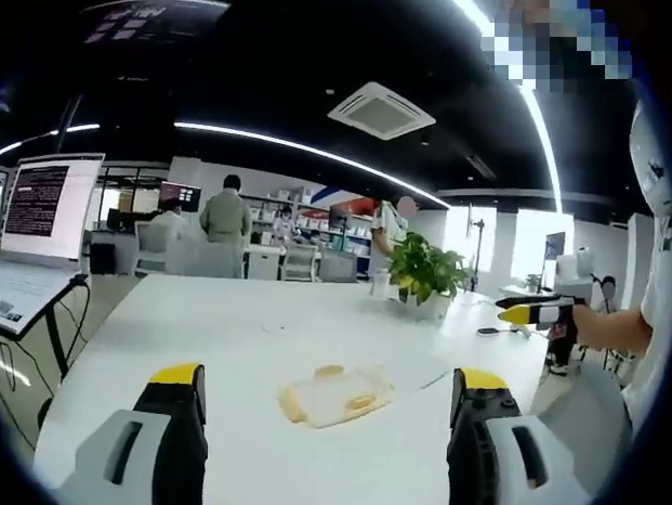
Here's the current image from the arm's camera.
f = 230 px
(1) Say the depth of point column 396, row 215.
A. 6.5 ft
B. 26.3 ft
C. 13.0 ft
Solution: A
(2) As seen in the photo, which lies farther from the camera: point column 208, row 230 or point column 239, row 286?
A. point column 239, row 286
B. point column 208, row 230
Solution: B
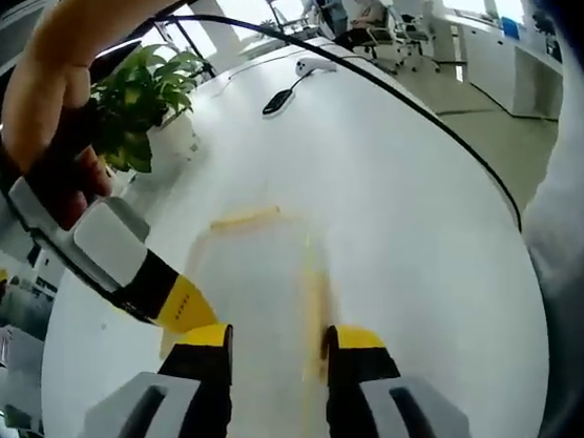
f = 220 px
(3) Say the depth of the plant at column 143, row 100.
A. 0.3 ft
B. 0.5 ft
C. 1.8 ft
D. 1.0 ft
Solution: D
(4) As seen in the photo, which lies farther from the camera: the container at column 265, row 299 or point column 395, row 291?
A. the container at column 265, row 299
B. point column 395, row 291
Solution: A
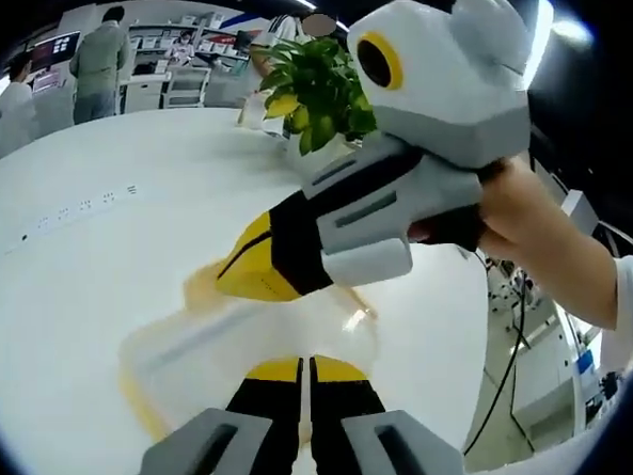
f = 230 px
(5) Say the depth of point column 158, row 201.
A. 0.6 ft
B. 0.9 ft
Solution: B
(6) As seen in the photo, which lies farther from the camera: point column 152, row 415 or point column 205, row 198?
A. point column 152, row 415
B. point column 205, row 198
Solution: B
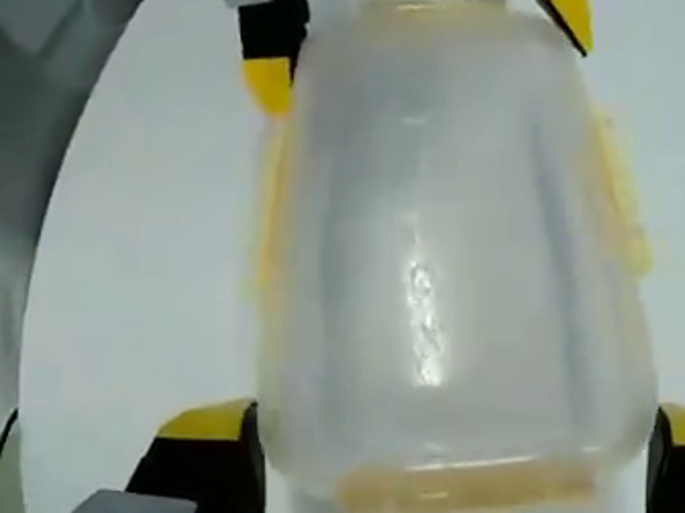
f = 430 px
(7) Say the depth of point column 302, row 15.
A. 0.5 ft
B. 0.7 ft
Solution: A
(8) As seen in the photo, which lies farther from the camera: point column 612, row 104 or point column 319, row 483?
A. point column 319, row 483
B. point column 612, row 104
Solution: B
